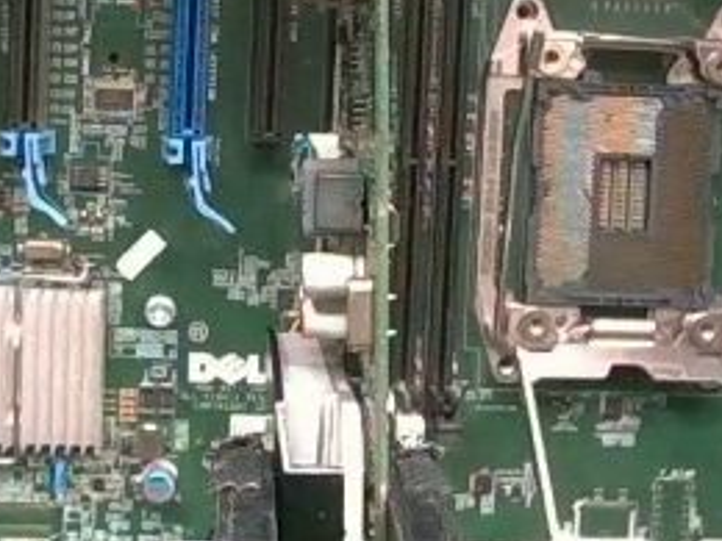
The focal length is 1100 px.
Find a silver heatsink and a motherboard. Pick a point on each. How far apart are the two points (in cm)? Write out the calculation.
Silver heatsink: pixel (18, 353), depth ≈ 27.9 cm
Motherboard: pixel (467, 131), depth ≈ 28.7 cm
Gap in the image plane ≈ 12.9 cm
Depth gap = 28.7 - 27.9 = 0.8 cm
Distance = sqrt(gap in the image plane^2 + depth gap^2) = sqrt(12.9^2 + 0.8^2) = 12.9 cm
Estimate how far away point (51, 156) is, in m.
0.282
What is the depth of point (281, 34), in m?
0.281
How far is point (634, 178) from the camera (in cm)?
28.9
